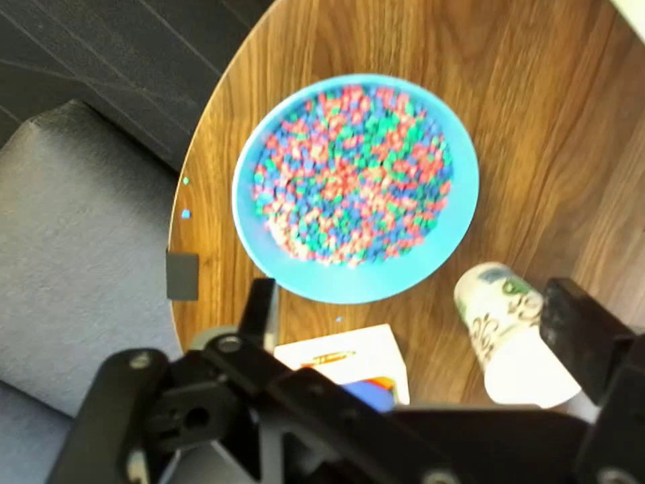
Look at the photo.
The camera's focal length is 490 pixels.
Compare the point at <314, 157> with the point at <175, 341>: which one is closer to the camera?
Answer:
The point at <314, 157>.
depth from camera for the point at <641, 366>
Give it in m.
Answer:
0.102 m.
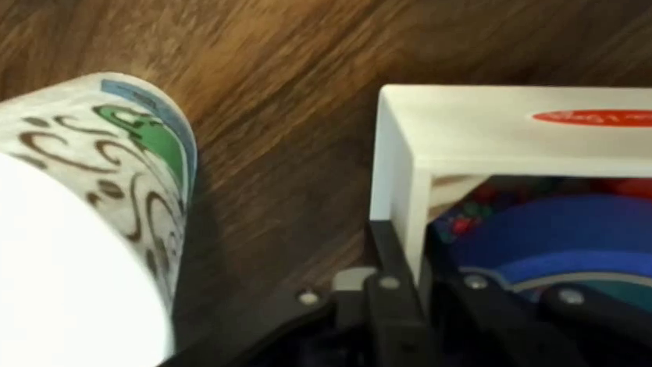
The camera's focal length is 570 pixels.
Compare the point at <277, 243> with the point at <454, 1>: which one is closer to the camera?
Answer:
The point at <454, 1>.
depth from camera for the point at <444, 48>
Give it in m.
Answer:
0.211 m.
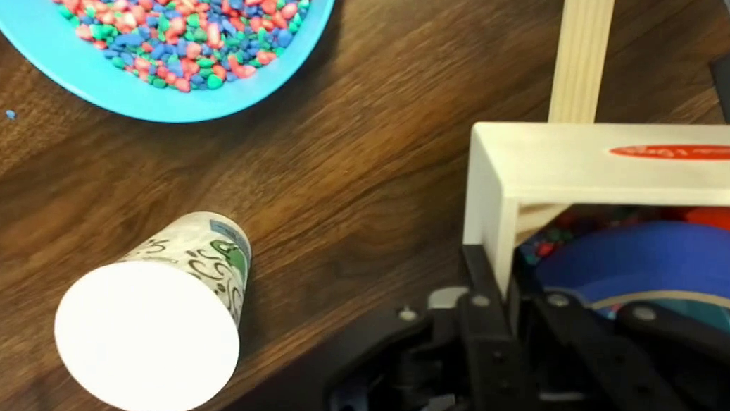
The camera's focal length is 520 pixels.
Compare the point at <695, 322> with the point at <428, 184>: which one is closer to the camera?
Answer:
The point at <695, 322>.
depth from camera for the point at <574, 68>
Give it in m.
Answer:
0.335 m.
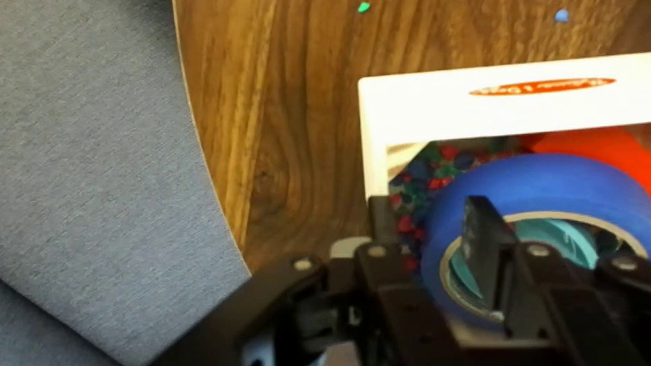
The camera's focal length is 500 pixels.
depth from camera for the point at <296, 131>
Give it in m.
Answer:
0.226 m.
